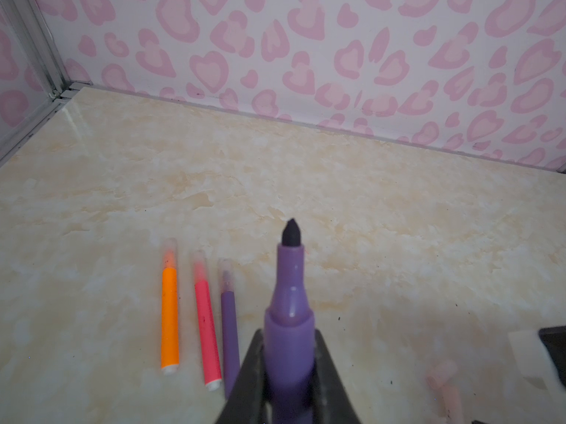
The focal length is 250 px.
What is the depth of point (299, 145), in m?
0.486
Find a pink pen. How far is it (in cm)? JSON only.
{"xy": [207, 332], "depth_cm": 25.2}
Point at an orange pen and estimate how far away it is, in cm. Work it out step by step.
Position in the image: (170, 299)
Endpoints: (170, 238), (170, 373)
Apparent size = 373 − 238 = 135 px
Actual size ≈ 14.0 cm
Depth = focal length × actual size / apparent size = 250 × 14.0 / 135 = 25.9 cm
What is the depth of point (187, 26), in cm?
43.6
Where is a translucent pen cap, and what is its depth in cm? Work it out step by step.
Position in the image: (225, 264)
Endpoints: (223, 258), (227, 291)
Apparent size = √((227 − 223)² + (291 − 258)²) = 33 px
Actual size ≈ 3.9 cm
Depth = focal length × actual size / apparent size = 250 × 3.9 / 33 = 29.5 cm
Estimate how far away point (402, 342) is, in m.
0.296
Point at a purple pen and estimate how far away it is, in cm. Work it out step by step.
Position in the image: (289, 329)
Endpoints: (264, 321), (314, 321)
Apparent size = 314 − 264 = 50 px
Actual size ≈ 1.4 cm
Depth = focal length × actual size / apparent size = 250 × 1.4 / 50 = 7.0 cm
